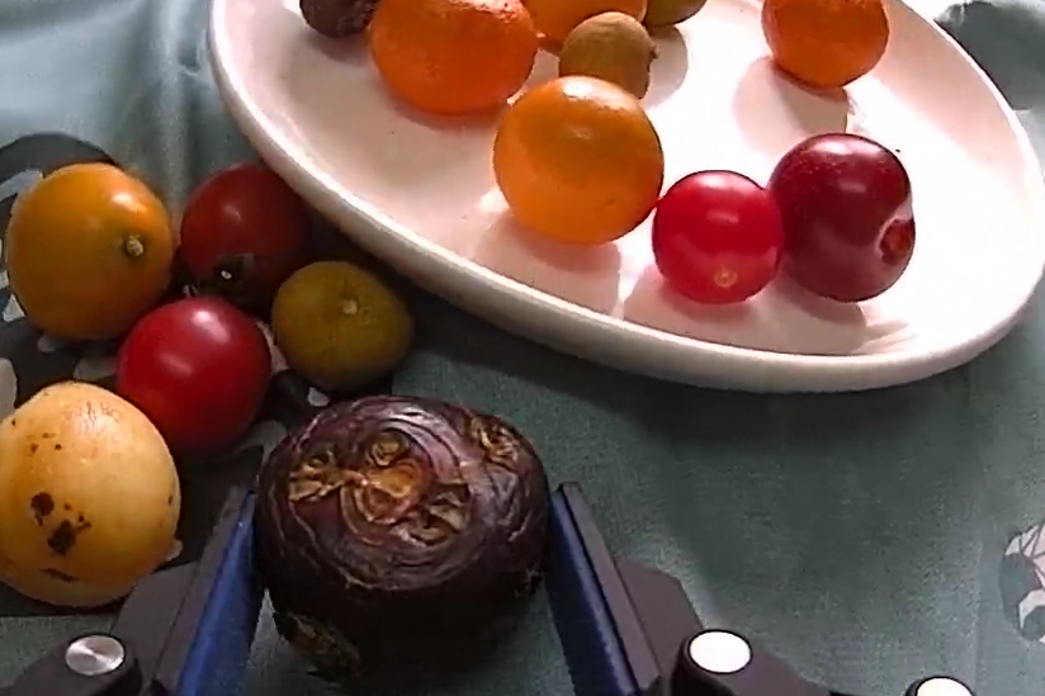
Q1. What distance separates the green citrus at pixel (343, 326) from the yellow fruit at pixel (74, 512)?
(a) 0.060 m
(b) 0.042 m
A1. a

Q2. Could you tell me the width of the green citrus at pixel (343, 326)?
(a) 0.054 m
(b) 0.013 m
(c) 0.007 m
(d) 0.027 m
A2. d

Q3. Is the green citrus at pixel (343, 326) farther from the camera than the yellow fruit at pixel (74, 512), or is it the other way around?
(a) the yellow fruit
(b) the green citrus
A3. b

